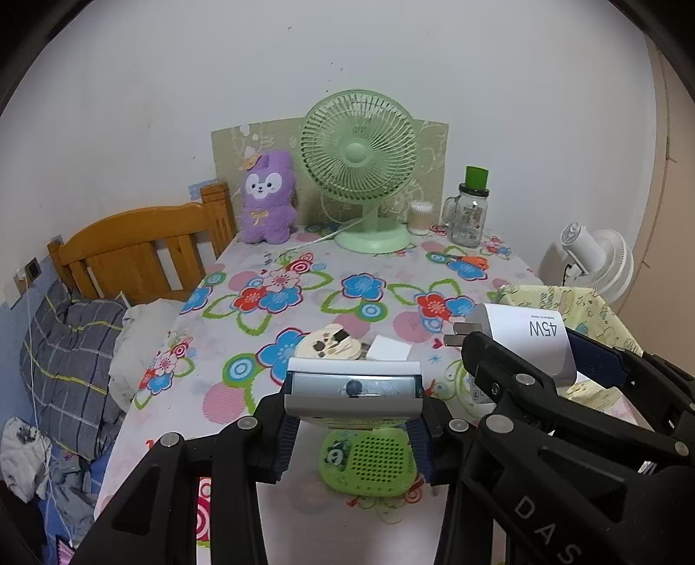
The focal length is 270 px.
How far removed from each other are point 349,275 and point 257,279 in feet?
0.553

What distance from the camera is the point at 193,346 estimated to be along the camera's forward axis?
0.334 m

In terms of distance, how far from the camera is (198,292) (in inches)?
17.35

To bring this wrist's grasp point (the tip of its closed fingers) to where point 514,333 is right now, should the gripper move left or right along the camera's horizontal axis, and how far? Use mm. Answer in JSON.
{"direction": "right", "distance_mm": 76}

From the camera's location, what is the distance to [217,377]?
0.296 metres

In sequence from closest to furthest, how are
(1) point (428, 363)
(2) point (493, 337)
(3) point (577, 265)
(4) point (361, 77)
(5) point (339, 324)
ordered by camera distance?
(2) point (493, 337) → (1) point (428, 363) → (5) point (339, 324) → (4) point (361, 77) → (3) point (577, 265)

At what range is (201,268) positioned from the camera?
2.341ft

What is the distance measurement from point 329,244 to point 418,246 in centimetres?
19.5

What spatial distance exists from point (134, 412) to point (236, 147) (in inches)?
23.75

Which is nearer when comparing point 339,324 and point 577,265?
point 339,324

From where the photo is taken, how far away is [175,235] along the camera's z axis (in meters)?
0.623

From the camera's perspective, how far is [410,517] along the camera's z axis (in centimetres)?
17.3

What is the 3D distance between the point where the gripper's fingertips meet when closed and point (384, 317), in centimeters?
25.9

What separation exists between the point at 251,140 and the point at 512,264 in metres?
0.679

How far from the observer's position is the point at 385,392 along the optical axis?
0.261 ft

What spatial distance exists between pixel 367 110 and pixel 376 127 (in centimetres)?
3.3

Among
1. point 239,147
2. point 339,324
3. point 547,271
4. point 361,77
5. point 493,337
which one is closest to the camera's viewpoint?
point 493,337

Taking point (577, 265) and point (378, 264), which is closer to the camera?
point (378, 264)

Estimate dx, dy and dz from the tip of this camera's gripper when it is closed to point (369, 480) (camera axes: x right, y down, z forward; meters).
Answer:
(0.017, 0.121, 0.068)

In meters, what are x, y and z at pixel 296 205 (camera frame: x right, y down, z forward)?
(-0.139, -0.251, 0.644)

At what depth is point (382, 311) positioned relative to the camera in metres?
0.393

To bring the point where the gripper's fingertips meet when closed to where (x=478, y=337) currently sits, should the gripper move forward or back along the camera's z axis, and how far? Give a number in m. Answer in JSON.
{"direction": "back", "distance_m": 0.027}

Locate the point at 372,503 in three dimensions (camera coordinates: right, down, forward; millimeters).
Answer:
(19, 176, 186)

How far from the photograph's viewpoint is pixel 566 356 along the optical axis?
10.2 centimetres

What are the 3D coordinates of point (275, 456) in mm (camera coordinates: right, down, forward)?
(-22, 45, 67)

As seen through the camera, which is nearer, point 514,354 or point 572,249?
point 514,354

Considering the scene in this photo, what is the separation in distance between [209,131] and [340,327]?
59.3 cm
